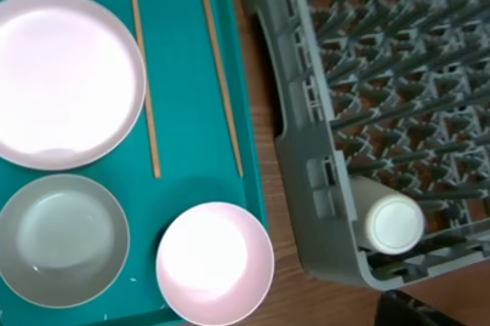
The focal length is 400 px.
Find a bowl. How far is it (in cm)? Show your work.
Pixel: (61, 233)
Endpoints: (61, 175), (61, 307)
Apparent span = 307 − 175 = 132 px
Real span ≈ 12.2 cm
Distance = focal length × real span / apparent span = 400 × 12.2 / 132 = 37.0 cm
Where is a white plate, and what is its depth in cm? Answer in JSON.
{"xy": [50, 73], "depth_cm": 41.2}
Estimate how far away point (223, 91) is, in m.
0.452
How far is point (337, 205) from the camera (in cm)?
38.2
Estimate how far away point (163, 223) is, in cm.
42.3
